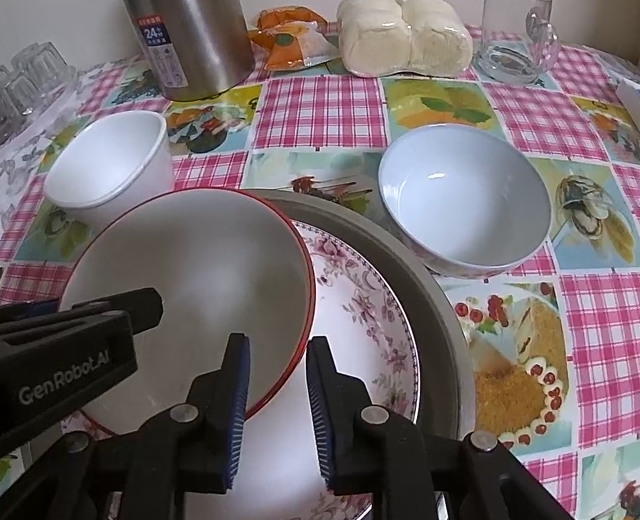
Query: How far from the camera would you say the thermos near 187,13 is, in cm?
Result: 28.8 cm or so.
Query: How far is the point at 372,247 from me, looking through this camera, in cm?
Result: Around 18.4 cm.
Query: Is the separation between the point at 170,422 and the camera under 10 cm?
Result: Yes.
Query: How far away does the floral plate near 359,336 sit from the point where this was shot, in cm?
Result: Approximately 18.0 cm.
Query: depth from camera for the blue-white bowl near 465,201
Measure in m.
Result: Looks like 0.243 m.
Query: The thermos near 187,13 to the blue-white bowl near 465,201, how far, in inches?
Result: approx 12.5 in
